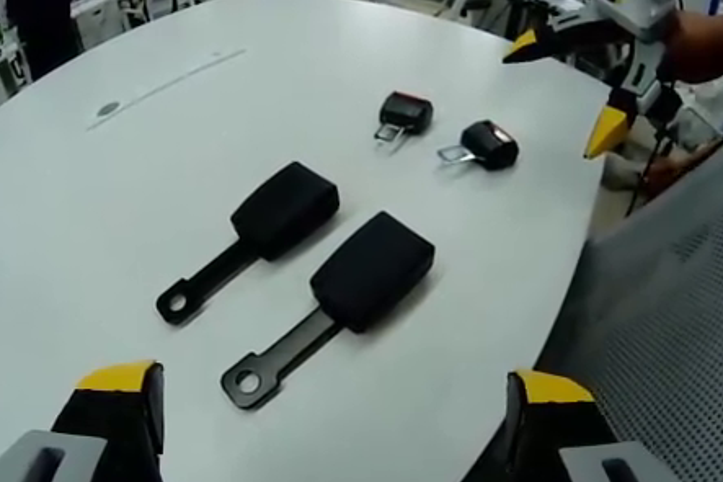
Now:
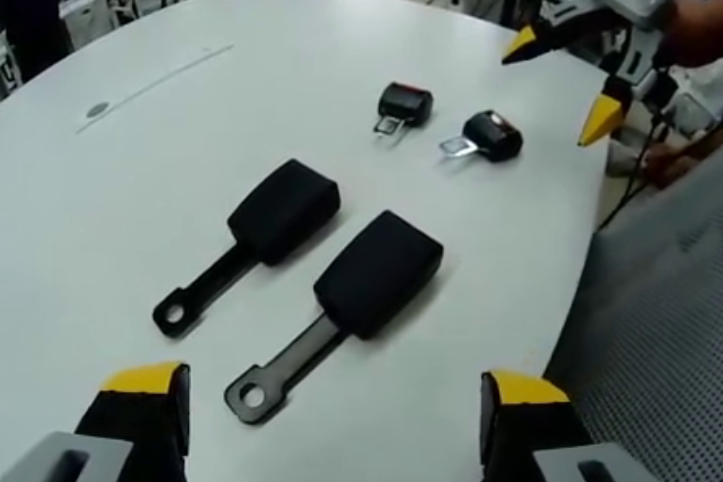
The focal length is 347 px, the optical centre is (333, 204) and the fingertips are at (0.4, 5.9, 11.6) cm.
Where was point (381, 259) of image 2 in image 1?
[375, 257]
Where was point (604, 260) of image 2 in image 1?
[594, 267]
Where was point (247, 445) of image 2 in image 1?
[241, 430]
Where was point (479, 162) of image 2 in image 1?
[475, 170]
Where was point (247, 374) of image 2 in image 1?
[243, 362]
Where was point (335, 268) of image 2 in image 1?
[330, 265]
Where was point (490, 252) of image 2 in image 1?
[482, 255]
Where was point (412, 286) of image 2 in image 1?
[404, 284]
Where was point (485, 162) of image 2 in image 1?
[481, 170]
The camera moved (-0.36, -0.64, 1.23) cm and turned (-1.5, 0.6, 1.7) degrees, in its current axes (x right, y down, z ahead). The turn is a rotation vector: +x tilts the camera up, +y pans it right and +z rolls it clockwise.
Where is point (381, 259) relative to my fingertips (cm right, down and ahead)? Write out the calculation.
Same point in image 1: (375, 257)
Lens distortion: small
Corrected for the turn = (375, 257) rotated by (1.5, -0.6, -1.7) degrees = (373, 246)
Shift in y = 246 - 259 = -13 px
Pixels from centre = 246 - 204 = 42 px
Depth = (focal length · move down - pixels from centre · move ahead) / shift = (347 · (-0.64) - 42 · 1.23) / (-13) = (-222.08 - 51.66) / (-13) = -273.74 / (-13) = 21.1 cm
Right of the camera = (x - centre x) · depth / focal length = (381 - 333) · 21.1 / 347 = 2.9 cm
Down from the camera = (y - centre y) · depth / focal length = (259 - 204) · 21.1 / 347 = 3.3 cm
From the fingertips = (right, down, depth) - fingertips = (2.9, 3.3, 21.1) - (0.4, 5.9, 11.6) = (2.5, -2.6, 9.5) cm
Between the fingers? no
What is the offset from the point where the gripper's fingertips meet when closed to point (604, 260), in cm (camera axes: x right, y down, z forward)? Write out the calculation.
Same point in image 1: (594, 267)
Lens distortion: too large to triangulate
Depth by eye ≈ 22.5 cm
Right of the camera ≈ 22.9 cm
Down from the camera ≈ 4.7 cm
From the fingertips = (right, down, depth) - fingertips = (22.9, 4.7, 22.5) - (0.4, 5.9, 11.6) = (22.5, -1.2, 10.9) cm
Between the fingers? no
